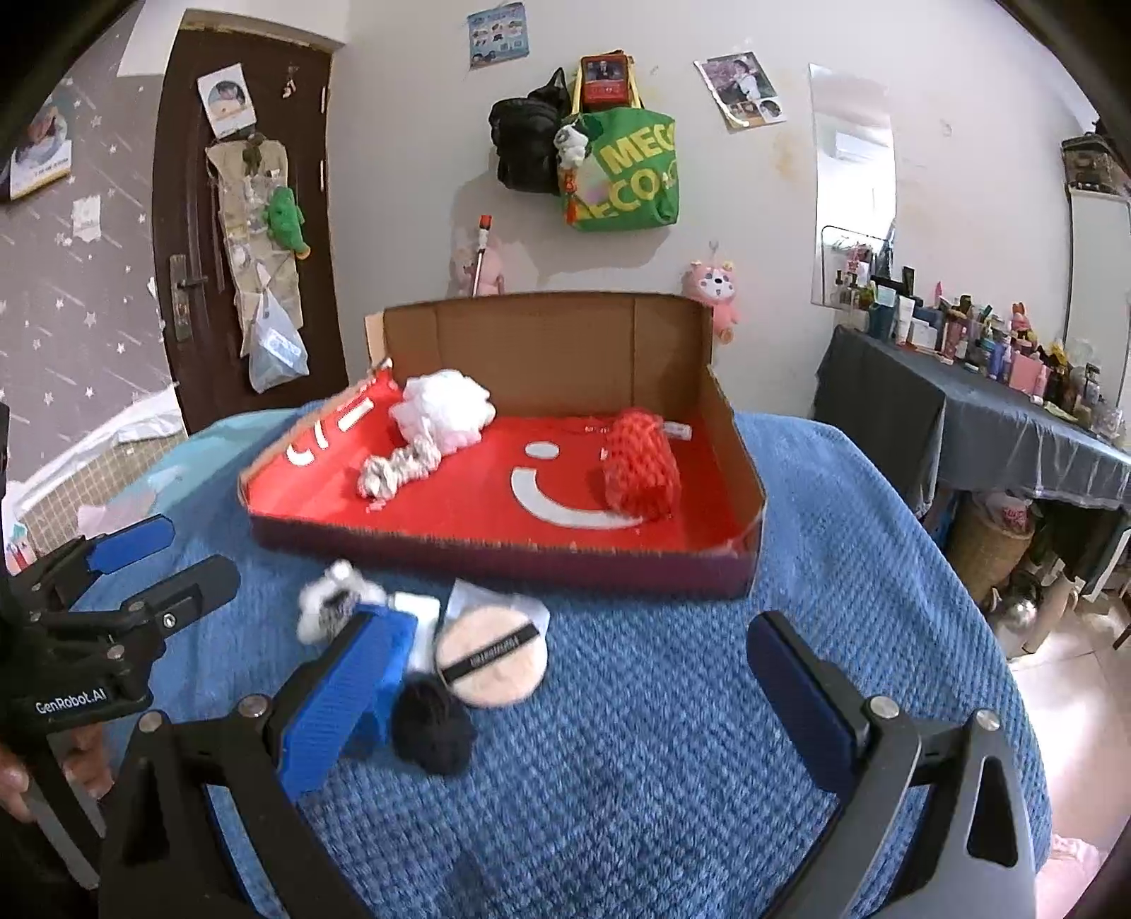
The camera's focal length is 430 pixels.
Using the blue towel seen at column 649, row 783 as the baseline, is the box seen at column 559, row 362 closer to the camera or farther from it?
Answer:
Farther
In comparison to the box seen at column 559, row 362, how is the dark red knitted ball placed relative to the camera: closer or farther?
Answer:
Closer
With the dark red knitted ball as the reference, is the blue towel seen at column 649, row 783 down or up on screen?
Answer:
Down
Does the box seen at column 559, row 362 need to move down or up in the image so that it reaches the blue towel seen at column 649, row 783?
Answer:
Down
